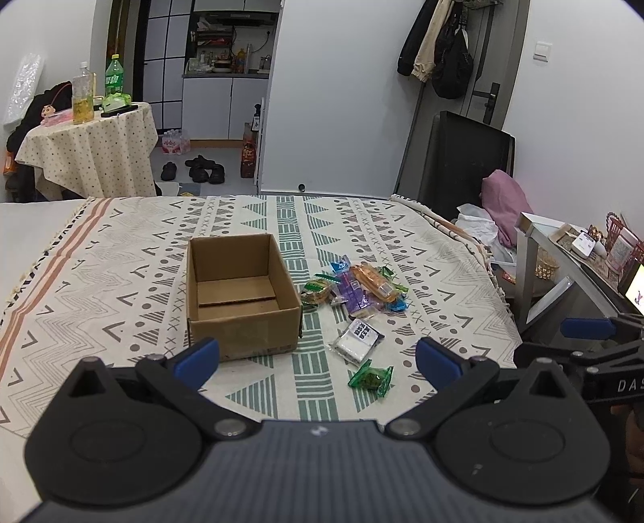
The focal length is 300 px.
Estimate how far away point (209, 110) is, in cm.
245.1
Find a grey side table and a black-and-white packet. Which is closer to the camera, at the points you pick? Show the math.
Grey side table: at (563, 249), depth ≈ 42.1 cm
Black-and-white packet: at (356, 337), depth ≈ 47.4 cm
Comparison: 42.1 < 47.4
Closer to the camera: grey side table
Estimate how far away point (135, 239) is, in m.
0.642
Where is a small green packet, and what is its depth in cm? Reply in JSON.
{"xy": [370, 378], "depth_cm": 41.2}
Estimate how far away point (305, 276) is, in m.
0.609
